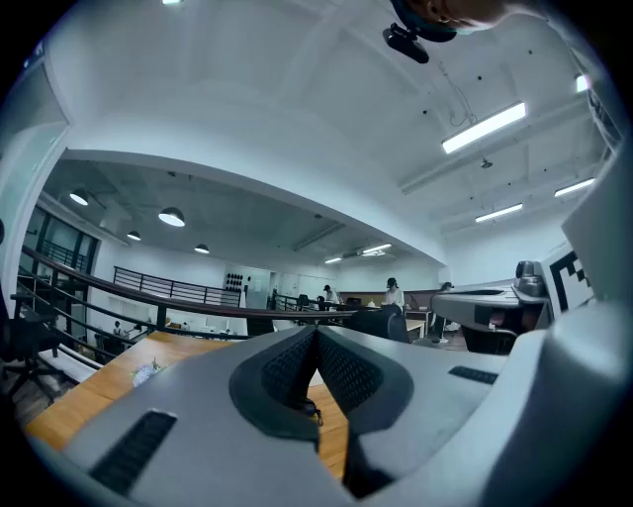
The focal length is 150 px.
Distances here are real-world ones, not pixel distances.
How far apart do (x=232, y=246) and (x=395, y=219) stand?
16.512 ft

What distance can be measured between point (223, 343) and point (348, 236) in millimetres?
4462

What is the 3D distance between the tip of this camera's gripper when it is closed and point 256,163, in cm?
164.4

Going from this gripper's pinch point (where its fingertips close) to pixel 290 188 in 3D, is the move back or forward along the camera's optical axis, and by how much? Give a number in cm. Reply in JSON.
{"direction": "forward", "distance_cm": 134.4}

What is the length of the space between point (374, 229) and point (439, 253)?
9.426 ft

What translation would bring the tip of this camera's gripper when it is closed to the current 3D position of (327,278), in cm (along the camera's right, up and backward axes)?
(52.0, -98.1, -578.2)

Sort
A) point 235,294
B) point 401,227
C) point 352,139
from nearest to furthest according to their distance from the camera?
point 352,139, point 401,227, point 235,294

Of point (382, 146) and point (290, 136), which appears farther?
point (382, 146)

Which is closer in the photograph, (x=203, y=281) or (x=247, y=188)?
(x=247, y=188)

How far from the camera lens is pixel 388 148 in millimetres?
2099

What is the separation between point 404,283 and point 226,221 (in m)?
5.84

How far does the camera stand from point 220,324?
4.37 m

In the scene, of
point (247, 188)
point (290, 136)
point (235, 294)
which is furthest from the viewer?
point (235, 294)

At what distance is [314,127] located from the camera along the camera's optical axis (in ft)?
5.98

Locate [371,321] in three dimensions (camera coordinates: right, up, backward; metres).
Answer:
(0.335, -0.404, -0.807)

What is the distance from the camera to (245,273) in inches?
218.50

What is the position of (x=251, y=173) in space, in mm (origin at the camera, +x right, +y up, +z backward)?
(-599, 755, -1273)

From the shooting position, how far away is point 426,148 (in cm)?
191.8

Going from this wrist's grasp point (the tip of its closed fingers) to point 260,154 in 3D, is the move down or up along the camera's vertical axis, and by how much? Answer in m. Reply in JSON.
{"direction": "up", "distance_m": 1.085}

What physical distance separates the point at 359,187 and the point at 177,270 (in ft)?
19.44

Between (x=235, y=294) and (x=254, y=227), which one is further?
(x=235, y=294)

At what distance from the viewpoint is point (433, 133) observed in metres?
1.64

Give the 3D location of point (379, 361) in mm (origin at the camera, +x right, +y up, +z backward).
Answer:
(30, -51, -58)

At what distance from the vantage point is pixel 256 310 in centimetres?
113.5

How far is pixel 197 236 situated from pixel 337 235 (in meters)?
4.75

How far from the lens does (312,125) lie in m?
1.81

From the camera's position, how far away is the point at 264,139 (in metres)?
1.42
